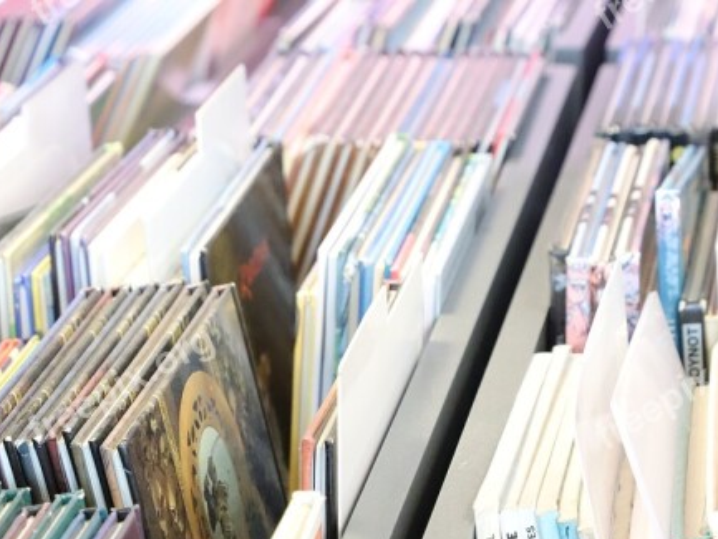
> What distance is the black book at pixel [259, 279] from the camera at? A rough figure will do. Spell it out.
Two hundred twelve centimetres
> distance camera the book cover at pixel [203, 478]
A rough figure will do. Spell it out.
One hundred eighty-two centimetres
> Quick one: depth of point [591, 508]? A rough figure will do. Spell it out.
One hundred seventy-three centimetres
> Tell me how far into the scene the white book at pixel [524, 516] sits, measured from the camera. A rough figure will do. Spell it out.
One hundred seventy-three centimetres
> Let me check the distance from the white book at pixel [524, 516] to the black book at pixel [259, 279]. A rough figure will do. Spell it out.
Forty-seven centimetres
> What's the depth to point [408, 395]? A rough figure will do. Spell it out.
One hundred ninety-one centimetres
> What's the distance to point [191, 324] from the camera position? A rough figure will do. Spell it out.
One hundred eighty-nine centimetres
